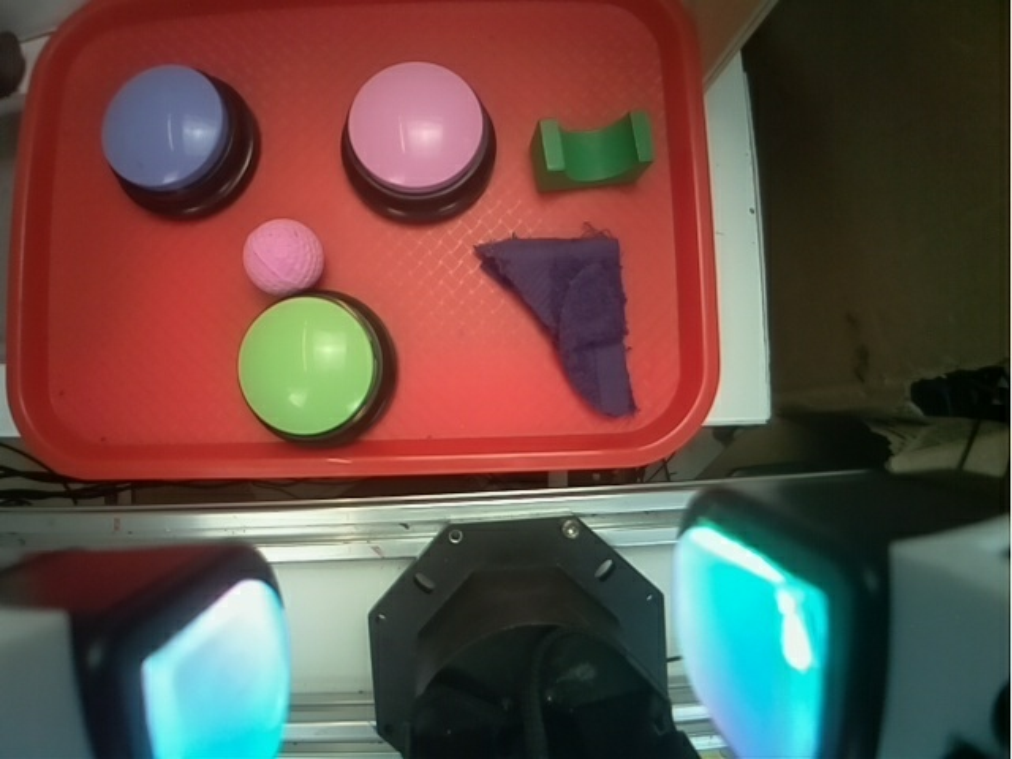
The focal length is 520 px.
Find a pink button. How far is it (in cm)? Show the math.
Position in the image: (415, 128)
Edge pixels: (363, 86), (469, 176)
Apparent size = √((469 − 363)² + (176 − 86)²) = 139 px
Actual size ≈ 7.1 cm
Distance from the camera = focal length × actual size / apparent size = 520 × 7.1 / 139 = 26.6 cm
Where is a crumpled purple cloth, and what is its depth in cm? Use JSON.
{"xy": [577, 313], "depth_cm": 27.5}
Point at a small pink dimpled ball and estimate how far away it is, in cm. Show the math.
Position in the image: (286, 258)
Edge pixels: (242, 257), (323, 257)
Apparent size = 323 − 242 = 81 px
Actual size ≈ 4.0 cm
Distance from the camera = focal length × actual size / apparent size = 520 × 4.0 / 81 = 25.7 cm
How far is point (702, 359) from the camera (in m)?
0.286
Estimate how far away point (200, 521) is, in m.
0.276
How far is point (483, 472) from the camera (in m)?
0.281
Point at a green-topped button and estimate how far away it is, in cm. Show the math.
Position in the image: (312, 364)
Edge pixels: (239, 366), (392, 366)
Apparent size = 392 − 239 = 153 px
Actual size ≈ 7.7 cm
Distance from the camera = focal length × actual size / apparent size = 520 × 7.7 / 153 = 26.2 cm
